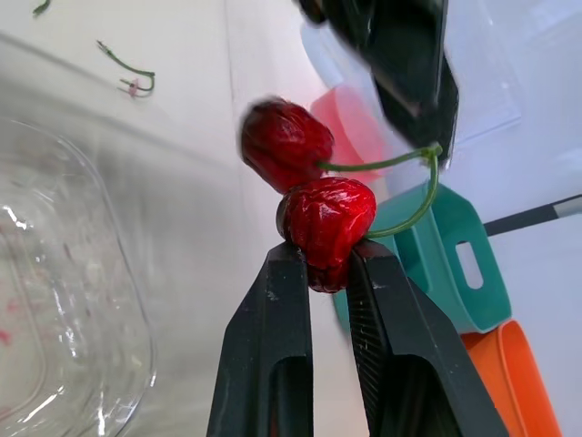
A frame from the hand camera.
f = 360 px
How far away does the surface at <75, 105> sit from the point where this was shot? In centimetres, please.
Its depth is about 25.9 centimeters.

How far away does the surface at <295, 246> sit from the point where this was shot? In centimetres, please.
Its depth is about 9.0 centimeters.

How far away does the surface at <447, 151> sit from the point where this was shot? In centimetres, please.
Its depth is about 10.4 centimeters.

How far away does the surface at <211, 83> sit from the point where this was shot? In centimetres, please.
Its depth is about 39.0 centimeters.

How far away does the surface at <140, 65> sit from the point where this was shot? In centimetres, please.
Its depth is about 31.9 centimeters.

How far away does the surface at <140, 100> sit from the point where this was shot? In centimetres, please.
Its depth is about 30.6 centimeters.

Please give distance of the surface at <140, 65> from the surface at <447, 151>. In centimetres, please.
Roughly 30.5 centimeters in a straight line.

